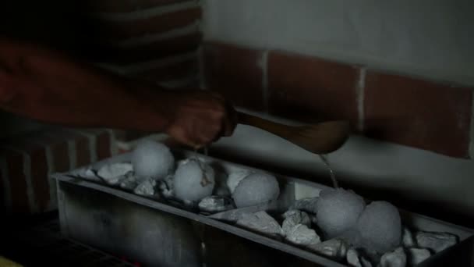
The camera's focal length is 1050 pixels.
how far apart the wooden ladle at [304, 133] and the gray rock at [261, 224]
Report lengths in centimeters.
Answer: about 16 centimeters
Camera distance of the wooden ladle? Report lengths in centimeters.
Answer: about 167 centimeters
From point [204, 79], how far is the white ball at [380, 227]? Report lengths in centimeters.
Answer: about 79 centimeters
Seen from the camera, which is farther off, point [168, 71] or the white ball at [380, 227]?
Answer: point [168, 71]
